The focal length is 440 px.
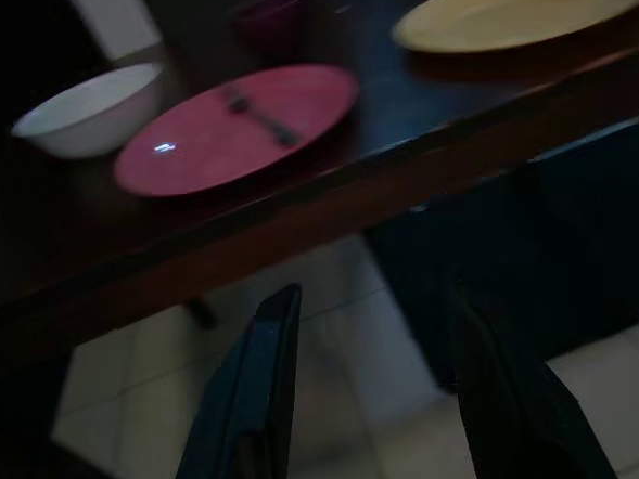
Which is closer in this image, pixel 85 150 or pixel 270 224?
pixel 270 224

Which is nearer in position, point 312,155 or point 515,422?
point 515,422

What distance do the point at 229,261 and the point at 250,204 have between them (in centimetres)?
4.7

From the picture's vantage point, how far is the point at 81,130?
1.404ft

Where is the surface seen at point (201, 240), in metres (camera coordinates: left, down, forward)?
(0.079, 0.000, 0.294)

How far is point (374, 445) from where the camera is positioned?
0.791 m

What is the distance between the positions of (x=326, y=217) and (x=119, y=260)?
141mm

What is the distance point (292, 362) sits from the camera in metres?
0.086

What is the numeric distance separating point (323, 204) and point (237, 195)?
0.194 ft

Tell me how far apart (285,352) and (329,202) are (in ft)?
0.728

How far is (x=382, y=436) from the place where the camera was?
0.797 metres

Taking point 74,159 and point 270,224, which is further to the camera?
point 74,159

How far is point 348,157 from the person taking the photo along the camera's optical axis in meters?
0.288

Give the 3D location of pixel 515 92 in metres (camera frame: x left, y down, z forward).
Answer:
(-0.127, -0.095, 0.280)

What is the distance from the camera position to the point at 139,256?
0.961ft

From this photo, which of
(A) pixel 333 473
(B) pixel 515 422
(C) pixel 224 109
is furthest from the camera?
(A) pixel 333 473

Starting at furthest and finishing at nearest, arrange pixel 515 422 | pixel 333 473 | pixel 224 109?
1. pixel 333 473
2. pixel 224 109
3. pixel 515 422

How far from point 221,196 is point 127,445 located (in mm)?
844

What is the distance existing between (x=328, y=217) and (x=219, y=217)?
7.3cm

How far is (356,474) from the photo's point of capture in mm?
767

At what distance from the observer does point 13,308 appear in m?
0.301

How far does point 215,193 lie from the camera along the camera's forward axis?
308mm

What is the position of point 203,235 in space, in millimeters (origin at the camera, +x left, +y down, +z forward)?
(77, -2, 293)
